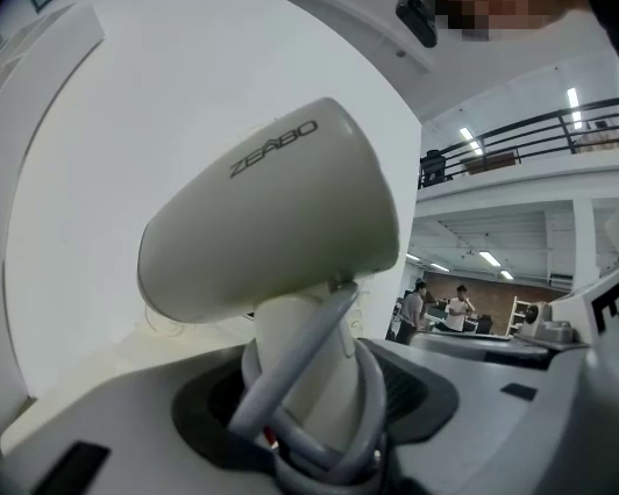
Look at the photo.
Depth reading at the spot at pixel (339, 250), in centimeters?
6.8 cm
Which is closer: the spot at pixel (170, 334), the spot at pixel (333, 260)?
the spot at pixel (333, 260)
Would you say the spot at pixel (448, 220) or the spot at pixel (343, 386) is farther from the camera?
the spot at pixel (448, 220)
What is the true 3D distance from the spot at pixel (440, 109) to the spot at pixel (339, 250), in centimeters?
500.3 cm
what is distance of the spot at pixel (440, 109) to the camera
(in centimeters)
274.9 cm
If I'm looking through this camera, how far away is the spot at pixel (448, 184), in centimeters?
218.4 cm
